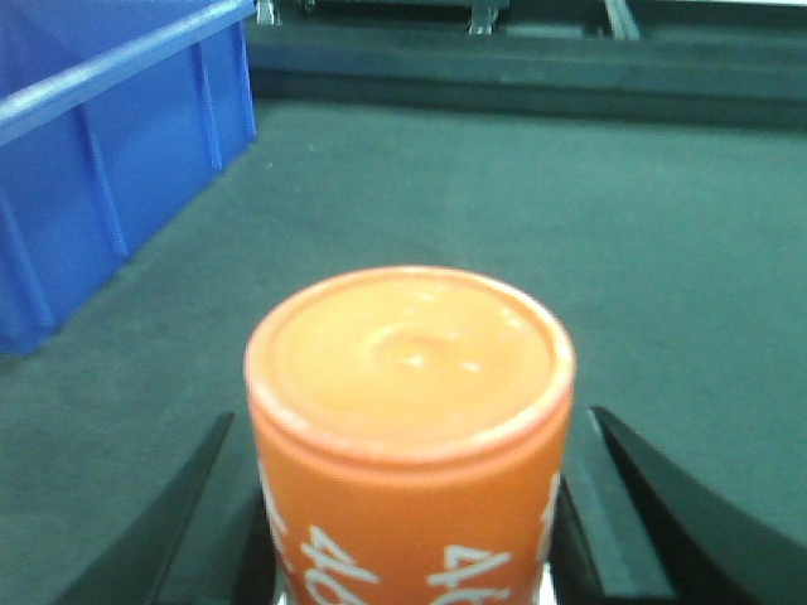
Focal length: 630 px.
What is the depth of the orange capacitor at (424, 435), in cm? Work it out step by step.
True size: about 3.9 cm
Edges: (255, 435), (564, 435)
Apparent size = 564 - 255 = 309 px
Distance from the camera = focal length * true size / apparent size = 630 * 3.9 / 309 = 8.0 cm
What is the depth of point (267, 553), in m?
0.096
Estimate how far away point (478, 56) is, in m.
0.865
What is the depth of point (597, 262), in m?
0.572
